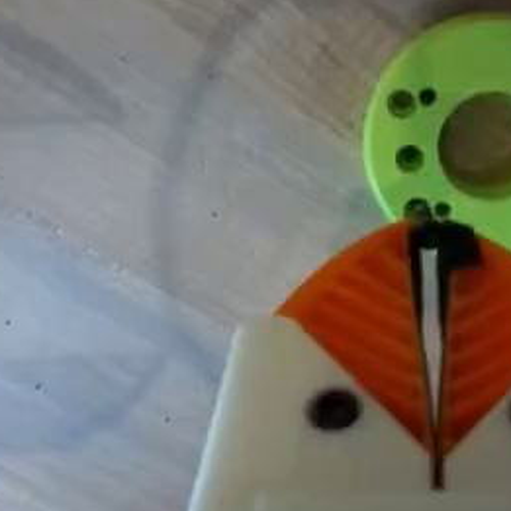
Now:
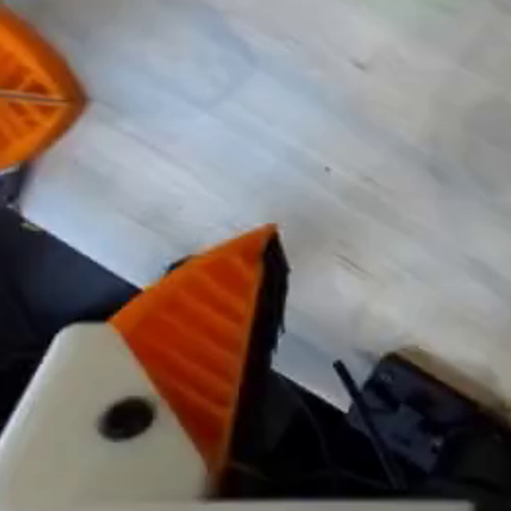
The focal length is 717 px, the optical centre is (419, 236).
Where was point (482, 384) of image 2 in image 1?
out of view
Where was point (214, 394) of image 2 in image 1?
on the gripper
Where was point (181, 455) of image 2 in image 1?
on the gripper
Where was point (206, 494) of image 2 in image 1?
on the gripper
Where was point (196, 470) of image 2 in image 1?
on the gripper
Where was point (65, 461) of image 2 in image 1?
on the gripper
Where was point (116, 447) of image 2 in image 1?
on the gripper
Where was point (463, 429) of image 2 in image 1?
out of view
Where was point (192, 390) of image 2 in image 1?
on the gripper
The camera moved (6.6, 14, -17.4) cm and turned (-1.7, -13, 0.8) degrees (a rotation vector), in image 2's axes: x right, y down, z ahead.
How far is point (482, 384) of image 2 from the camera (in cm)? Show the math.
Match in image 1: out of view, so can't triangulate
Estimated depth ~ 51.4 cm
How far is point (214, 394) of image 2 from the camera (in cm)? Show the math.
Match in image 1: it moves with the camera, so can't triangulate
Estimated depth ~ 13.7 cm
